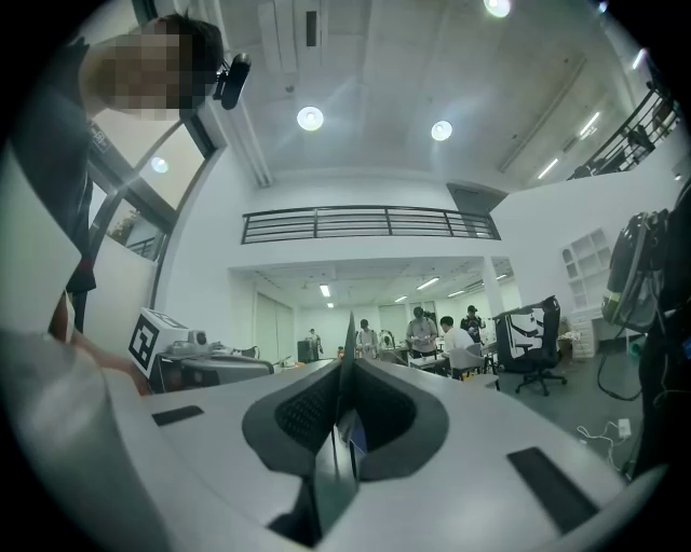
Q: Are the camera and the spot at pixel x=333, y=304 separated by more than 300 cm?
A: yep
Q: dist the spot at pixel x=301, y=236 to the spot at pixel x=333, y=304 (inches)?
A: 159.7 in
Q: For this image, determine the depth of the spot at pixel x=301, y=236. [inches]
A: 135.8 in
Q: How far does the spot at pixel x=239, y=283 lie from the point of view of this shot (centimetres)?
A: 331.0 cm
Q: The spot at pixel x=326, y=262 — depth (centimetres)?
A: 312.7 cm
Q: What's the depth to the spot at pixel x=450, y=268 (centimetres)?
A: 466.0 cm
